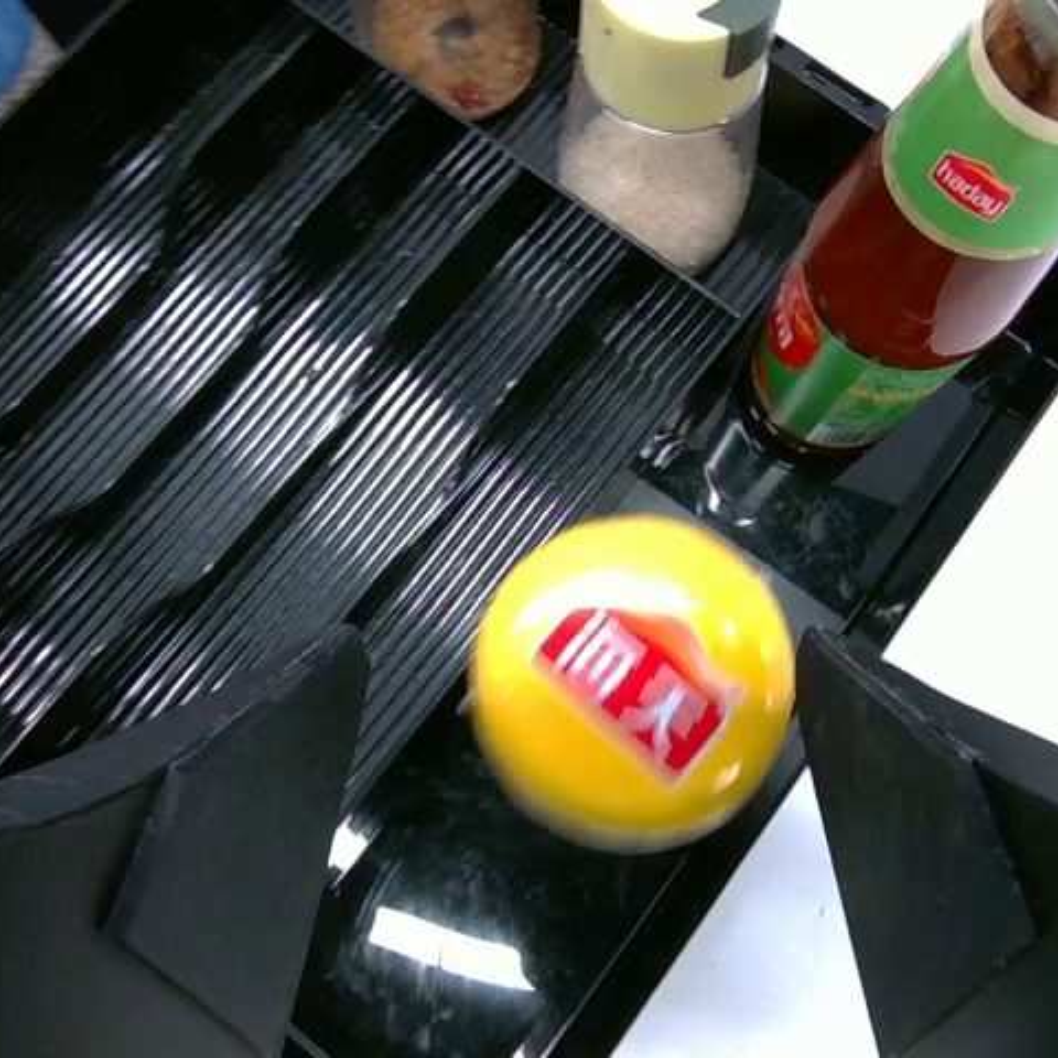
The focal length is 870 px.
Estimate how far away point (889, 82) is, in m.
0.315
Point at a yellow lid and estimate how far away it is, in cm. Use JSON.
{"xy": [635, 651], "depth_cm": 8.3}
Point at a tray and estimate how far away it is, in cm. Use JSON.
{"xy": [278, 351], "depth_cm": 27.7}
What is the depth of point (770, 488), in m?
0.283
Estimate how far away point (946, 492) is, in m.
0.278
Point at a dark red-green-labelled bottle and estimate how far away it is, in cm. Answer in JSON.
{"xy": [929, 243], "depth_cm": 16.6}
